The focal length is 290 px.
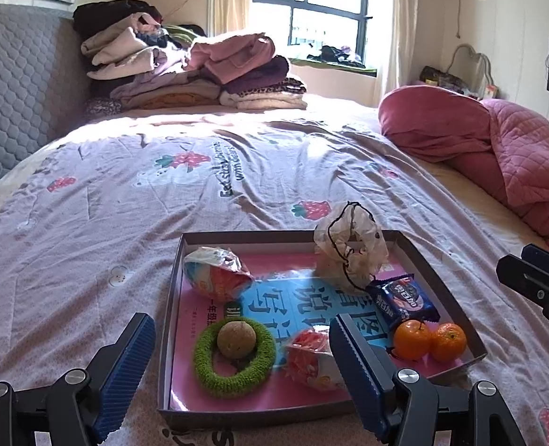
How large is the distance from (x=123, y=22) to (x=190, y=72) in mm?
417

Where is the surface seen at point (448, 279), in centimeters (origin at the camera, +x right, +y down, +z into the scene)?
(25.1, 7.6, 35.8)

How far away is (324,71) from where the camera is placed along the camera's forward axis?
8.617 ft

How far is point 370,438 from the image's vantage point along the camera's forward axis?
0.176m

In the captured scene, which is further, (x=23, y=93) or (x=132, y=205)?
(x=23, y=93)

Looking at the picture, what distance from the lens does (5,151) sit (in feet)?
1.764

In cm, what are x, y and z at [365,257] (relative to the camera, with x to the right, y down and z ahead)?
(10.7, 3.9, 32.7)

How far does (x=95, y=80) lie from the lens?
1016 mm

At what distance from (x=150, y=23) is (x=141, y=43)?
177 mm

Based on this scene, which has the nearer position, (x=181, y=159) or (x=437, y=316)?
(x=437, y=316)

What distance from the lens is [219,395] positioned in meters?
0.189

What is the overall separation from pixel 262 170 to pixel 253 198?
116mm

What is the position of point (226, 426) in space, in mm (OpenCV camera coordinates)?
(-32, 149, 173)

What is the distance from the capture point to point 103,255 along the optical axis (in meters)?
0.323

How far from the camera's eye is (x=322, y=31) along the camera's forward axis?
2.957 meters

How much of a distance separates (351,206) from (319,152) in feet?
1.198

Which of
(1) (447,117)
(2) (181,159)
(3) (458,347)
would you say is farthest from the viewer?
(1) (447,117)

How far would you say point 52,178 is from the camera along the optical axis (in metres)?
0.479

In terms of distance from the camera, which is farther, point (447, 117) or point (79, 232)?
point (447, 117)

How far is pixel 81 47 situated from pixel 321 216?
1322 mm

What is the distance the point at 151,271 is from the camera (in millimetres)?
316

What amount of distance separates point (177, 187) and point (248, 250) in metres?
0.210

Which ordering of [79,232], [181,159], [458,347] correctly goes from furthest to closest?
[181,159], [79,232], [458,347]
